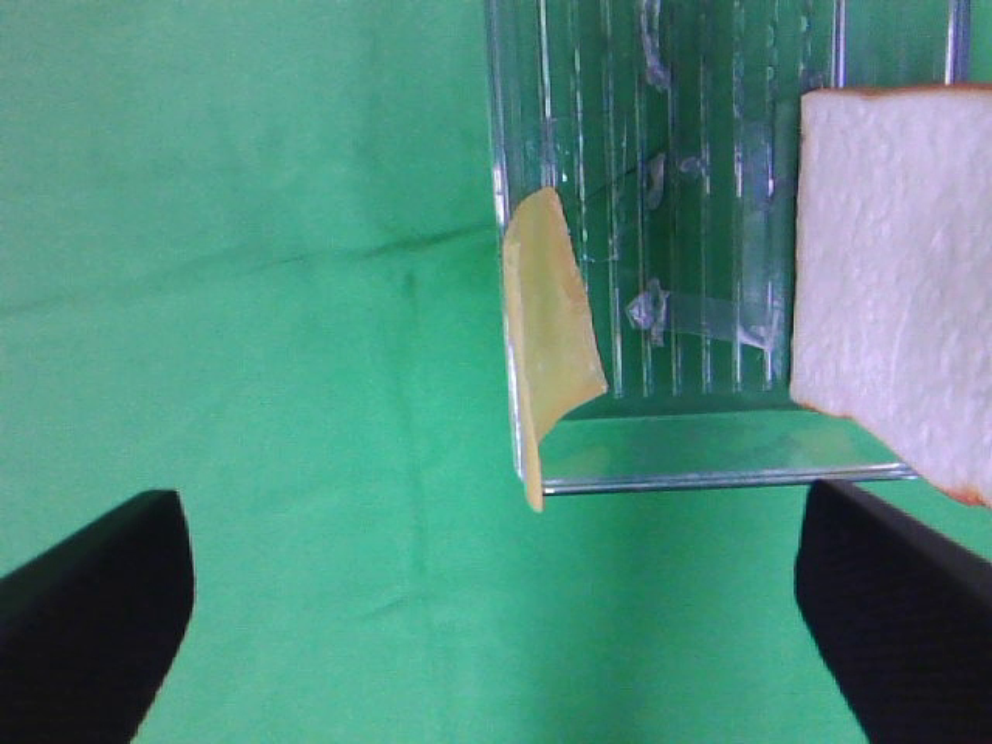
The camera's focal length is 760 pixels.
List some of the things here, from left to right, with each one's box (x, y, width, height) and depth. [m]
- clear plastic tray: [487, 0, 483, 494]; 0.270 m
- clear plastic piece: [626, 279, 155, 73]; 0.285 m

